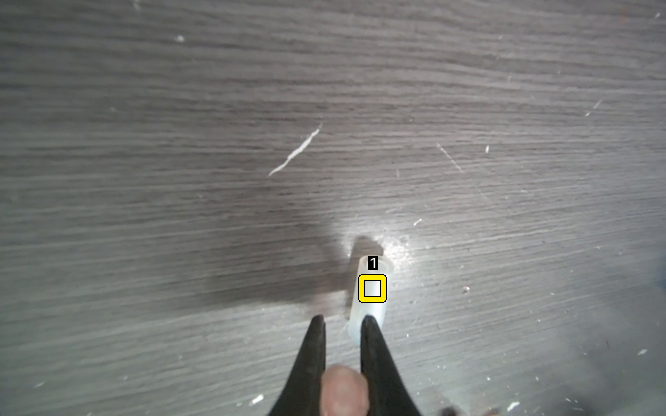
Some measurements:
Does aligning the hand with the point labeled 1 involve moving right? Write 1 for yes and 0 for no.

1

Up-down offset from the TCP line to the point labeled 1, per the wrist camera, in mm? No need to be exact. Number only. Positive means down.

-12

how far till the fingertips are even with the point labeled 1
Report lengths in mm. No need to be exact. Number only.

10

